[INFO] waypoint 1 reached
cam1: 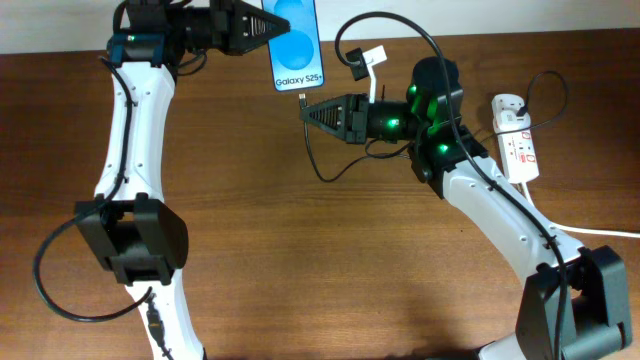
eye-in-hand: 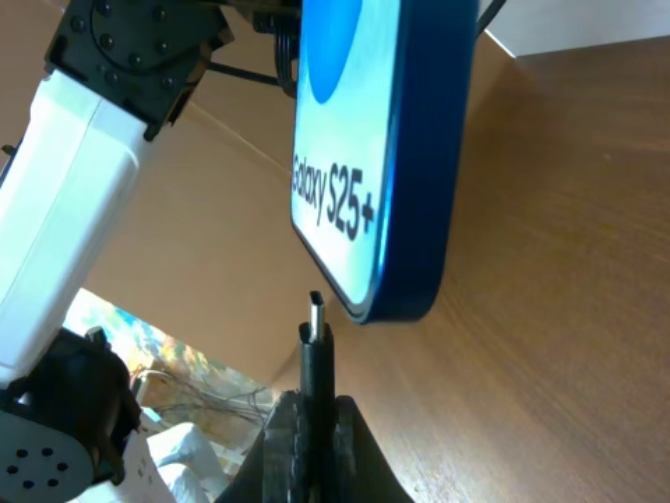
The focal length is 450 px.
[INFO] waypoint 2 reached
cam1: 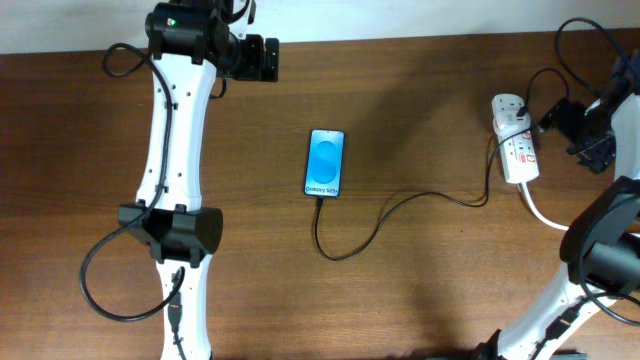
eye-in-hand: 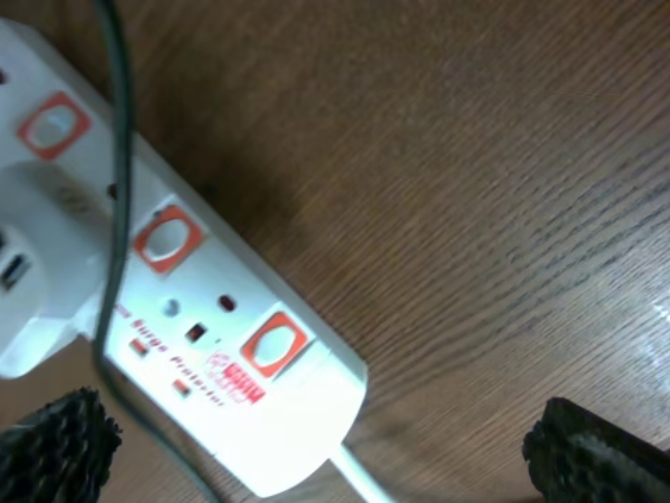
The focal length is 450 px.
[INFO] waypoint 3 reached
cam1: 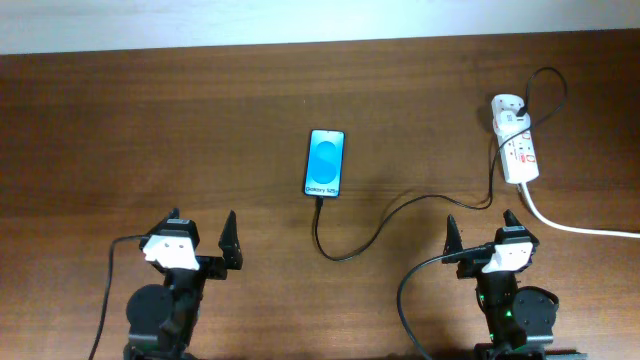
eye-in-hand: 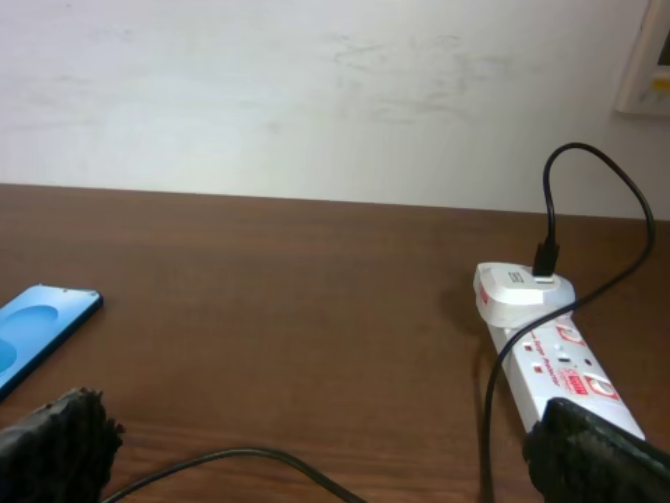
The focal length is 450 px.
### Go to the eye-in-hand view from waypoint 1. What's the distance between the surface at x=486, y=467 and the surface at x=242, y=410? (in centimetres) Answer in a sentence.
The straight-line distance between the surface at x=486, y=467 and the surface at x=242, y=410 is 228.0 centimeters.

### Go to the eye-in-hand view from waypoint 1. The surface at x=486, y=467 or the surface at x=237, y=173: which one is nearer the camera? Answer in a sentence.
Between the surface at x=486, y=467 and the surface at x=237, y=173, the lens is nearest to the surface at x=486, y=467.

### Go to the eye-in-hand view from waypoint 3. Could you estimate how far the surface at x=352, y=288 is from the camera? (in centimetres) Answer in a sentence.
The surface at x=352, y=288 is at a depth of 44.5 centimeters.

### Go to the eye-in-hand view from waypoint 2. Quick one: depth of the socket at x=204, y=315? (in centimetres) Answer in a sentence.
Measured from the camera, the socket at x=204, y=315 is 16.5 centimeters away.

